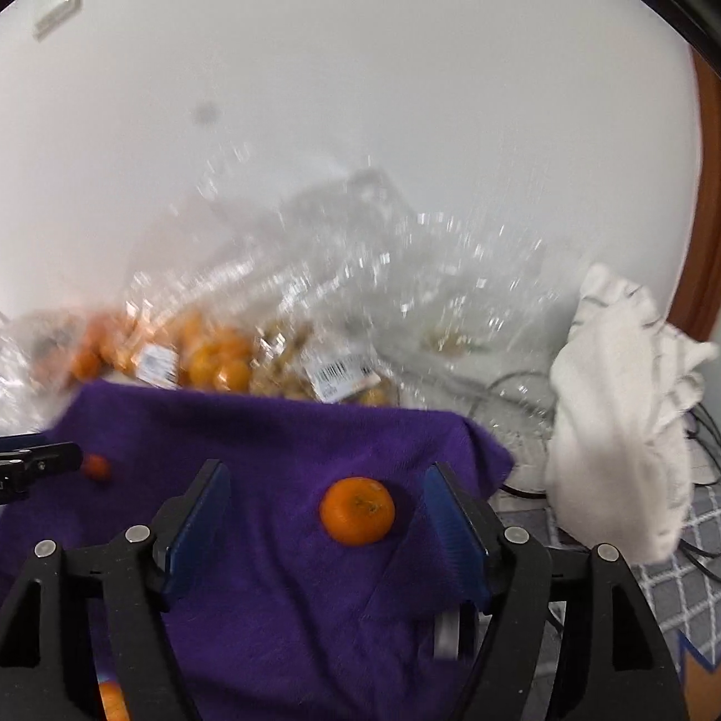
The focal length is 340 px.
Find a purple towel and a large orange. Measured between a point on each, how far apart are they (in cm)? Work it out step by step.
Purple towel: pixel (290, 624), depth: about 14.8 cm
Large orange: pixel (355, 507), depth: about 17.5 cm
Difference in the image plane: about 7.1 cm
Depth difference = 17.5 - 14.8 = 2.7 cm
Distance = sqrt(difference in the image plane^2 + depth difference^2) = sqrt(7.1^2 + 2.7^2) = 7.6 cm
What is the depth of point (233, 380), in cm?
29.2
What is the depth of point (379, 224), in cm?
27.4
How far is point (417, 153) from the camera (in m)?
0.255
